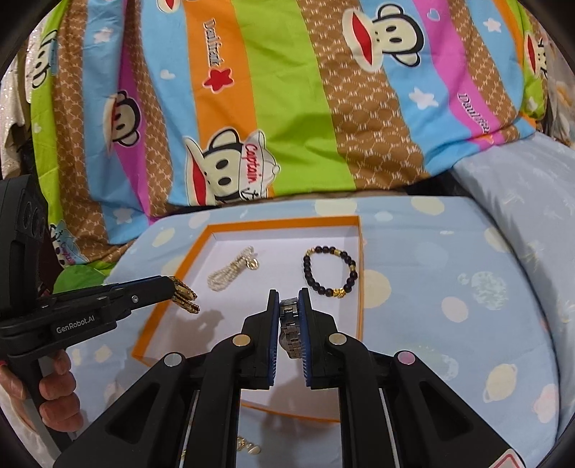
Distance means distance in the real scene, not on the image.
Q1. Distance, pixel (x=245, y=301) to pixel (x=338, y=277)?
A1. 100 millimetres

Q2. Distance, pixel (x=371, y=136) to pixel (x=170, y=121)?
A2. 436 millimetres

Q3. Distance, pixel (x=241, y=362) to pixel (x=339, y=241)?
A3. 207 millimetres

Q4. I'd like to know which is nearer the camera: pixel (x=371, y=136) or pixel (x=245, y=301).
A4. pixel (x=245, y=301)

